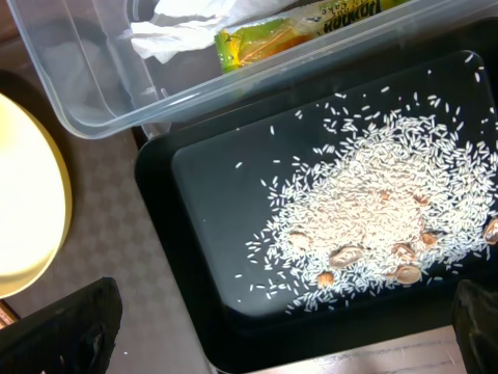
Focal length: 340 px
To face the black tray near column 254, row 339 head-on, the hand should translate 0.024 m to the left and 0.166 m down.
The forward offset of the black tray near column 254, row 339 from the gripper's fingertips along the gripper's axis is 0.134 m.
